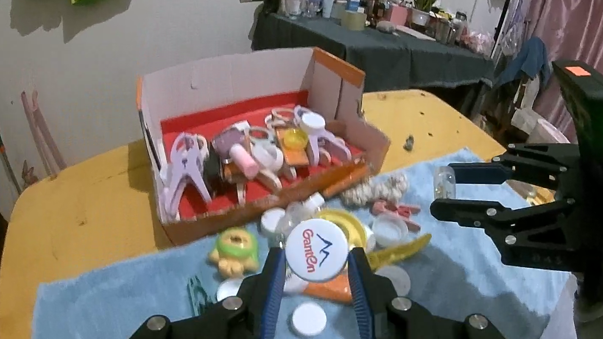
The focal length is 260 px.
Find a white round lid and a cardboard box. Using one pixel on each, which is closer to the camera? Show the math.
White round lid: pixel (316, 247), depth ≈ 12.0 cm
Cardboard box: pixel (213, 90), depth ≈ 34.7 cm
Depths: 12.0 < 34.7
Answer: white round lid
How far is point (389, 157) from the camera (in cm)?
38.4
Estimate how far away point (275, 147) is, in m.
0.304
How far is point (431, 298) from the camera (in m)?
0.227
